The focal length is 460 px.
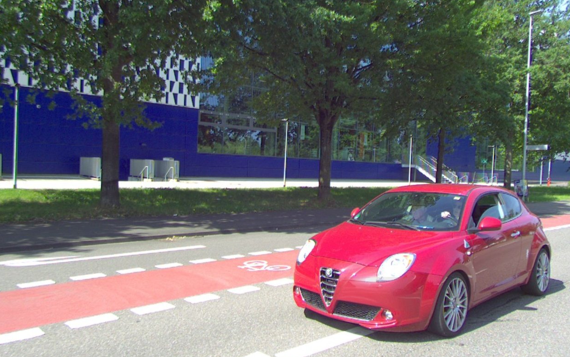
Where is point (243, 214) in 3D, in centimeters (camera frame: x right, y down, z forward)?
(-144, 118, 1544)

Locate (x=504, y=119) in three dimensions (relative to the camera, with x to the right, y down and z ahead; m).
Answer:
(12.29, -3.21, 26.81)

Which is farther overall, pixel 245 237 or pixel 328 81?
pixel 328 81

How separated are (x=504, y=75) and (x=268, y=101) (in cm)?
1314

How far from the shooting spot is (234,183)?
28461mm

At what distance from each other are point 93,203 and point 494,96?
21127mm

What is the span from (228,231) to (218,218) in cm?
225

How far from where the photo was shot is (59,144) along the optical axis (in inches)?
1003

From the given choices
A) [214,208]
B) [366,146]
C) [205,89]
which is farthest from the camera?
[366,146]

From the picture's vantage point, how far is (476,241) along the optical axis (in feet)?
16.1

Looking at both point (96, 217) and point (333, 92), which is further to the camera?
point (333, 92)

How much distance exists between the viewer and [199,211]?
15346 millimetres

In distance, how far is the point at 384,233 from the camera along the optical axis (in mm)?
4897

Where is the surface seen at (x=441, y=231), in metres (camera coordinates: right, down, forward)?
(1.59, 0.52, 4.82)

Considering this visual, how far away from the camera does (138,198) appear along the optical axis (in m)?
17.8

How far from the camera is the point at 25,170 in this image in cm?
2426

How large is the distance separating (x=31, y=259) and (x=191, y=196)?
12.0 metres

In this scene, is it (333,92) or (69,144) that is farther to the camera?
(69,144)

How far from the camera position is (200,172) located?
32233 millimetres

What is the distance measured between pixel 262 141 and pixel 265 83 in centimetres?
2936

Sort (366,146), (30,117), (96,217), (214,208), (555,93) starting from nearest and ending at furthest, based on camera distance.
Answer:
(96,217) → (214,208) → (30,117) → (555,93) → (366,146)

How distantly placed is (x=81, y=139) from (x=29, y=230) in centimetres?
1766

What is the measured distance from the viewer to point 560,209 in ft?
76.3
